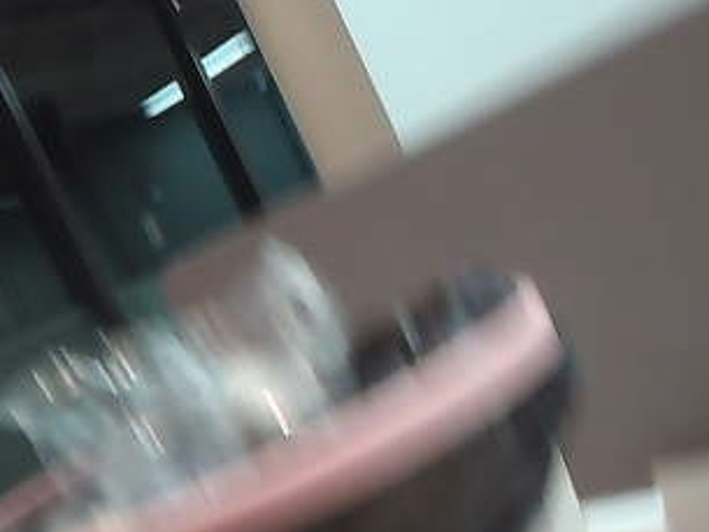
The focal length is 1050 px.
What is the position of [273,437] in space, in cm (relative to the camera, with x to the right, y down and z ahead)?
(-2.6, 5.5, 33.6)

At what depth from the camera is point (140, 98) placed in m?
4.04

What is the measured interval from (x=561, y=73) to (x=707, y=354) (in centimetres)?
21.9

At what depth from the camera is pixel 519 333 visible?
0.36m

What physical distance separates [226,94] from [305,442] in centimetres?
399.4

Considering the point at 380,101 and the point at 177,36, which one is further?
the point at 177,36

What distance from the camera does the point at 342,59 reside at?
7.937 feet

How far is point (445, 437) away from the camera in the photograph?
0.32 meters

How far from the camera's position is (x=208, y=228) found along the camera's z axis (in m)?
4.07

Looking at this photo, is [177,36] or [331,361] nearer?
[331,361]

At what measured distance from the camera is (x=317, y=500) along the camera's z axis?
0.30 meters

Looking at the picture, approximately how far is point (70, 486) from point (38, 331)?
127.51 inches

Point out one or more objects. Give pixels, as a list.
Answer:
- ring lid (268, 491)

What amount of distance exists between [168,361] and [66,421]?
0.07 meters

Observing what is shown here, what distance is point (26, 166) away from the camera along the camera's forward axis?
3659 millimetres

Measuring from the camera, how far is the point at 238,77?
167.31 inches

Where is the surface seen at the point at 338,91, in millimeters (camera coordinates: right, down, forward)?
(-39, -408, 2501)

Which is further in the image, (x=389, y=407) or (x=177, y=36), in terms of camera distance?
(x=177, y=36)
